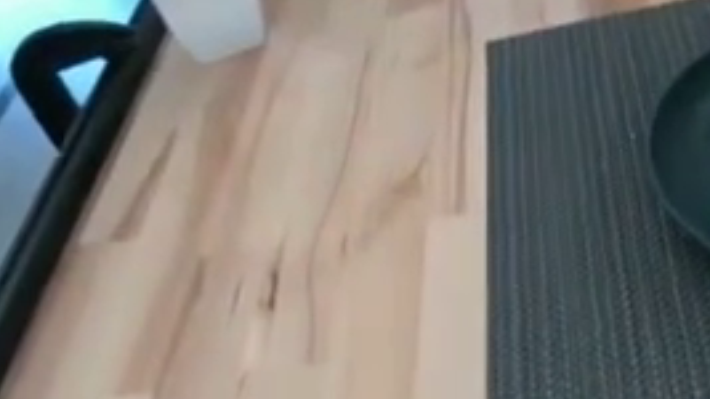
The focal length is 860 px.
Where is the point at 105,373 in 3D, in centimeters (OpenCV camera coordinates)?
(-12.4, 8.8, 44.1)

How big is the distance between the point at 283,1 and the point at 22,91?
0.670ft

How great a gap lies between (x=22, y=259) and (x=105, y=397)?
125 millimetres

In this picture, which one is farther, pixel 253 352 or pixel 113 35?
pixel 113 35

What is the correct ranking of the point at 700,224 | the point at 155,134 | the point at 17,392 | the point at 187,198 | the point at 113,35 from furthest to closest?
1. the point at 113,35
2. the point at 155,134
3. the point at 187,198
4. the point at 17,392
5. the point at 700,224

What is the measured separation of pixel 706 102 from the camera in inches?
16.45

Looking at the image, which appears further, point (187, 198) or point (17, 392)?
point (187, 198)

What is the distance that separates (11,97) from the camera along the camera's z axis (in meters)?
2.822

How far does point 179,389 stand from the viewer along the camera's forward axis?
1.363 feet

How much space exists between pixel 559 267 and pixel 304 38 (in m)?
0.311

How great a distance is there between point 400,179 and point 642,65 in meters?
0.152

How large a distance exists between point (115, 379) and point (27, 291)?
0.325 ft

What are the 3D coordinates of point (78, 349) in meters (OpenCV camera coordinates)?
(-0.143, 0.080, 0.462)

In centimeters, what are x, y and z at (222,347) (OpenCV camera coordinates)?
(-6.4, 7.3, 42.8)

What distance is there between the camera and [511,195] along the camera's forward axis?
440 mm

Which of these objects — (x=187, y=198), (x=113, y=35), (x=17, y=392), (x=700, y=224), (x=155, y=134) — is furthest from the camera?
(x=113, y=35)

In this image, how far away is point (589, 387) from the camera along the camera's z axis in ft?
1.107

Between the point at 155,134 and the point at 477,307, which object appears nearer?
the point at 477,307

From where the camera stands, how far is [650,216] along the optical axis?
0.397 meters

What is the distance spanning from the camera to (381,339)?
395 mm

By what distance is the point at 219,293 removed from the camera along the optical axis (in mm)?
458

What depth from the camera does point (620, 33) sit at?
1.688 feet

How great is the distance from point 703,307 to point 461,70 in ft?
0.797
